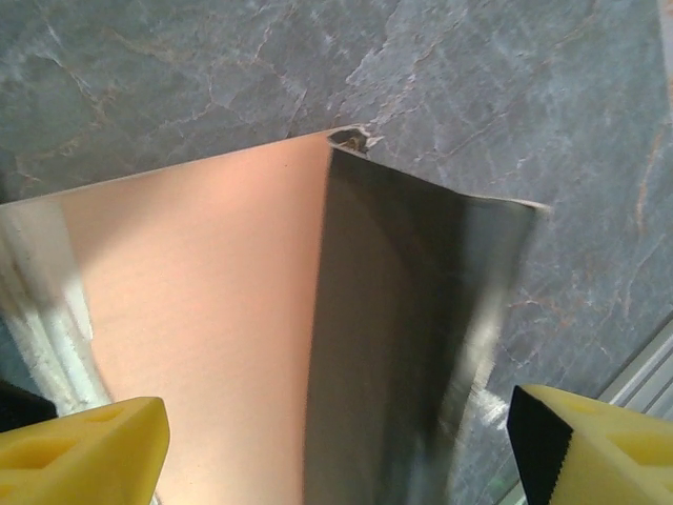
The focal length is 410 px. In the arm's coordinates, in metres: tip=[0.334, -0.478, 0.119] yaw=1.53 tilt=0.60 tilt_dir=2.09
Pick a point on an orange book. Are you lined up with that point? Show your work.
Orange book: pixel (189, 316)
Where the gripper would land if lowered vertically: (229, 309)
Gap right in the picture ~ -0.016 m
Gap up in the picture ~ -0.001 m
Picture right, in the arm's axes = (cos(yaw), sin(yaw)) = (cos(1.53), sin(1.53)) = (0.041, 0.999)
Picture up, in the arm's axes = (-sin(yaw), cos(yaw)) = (-0.999, 0.041)
Move = gap right * picture right + gap up * picture up = -0.016 * (0.041, 0.999) + (-0.001) * (-0.999, 0.041) = (0.000, -0.016) m
New position = tip + move = (0.334, -0.478) + (0.000, -0.016) = (0.334, -0.494) m
Length of the move = sqrt(0.000**2 + (-0.016)**2) = 0.016 m
Lined up (within 0.02 m)? 0.016 < 0.02, so yes
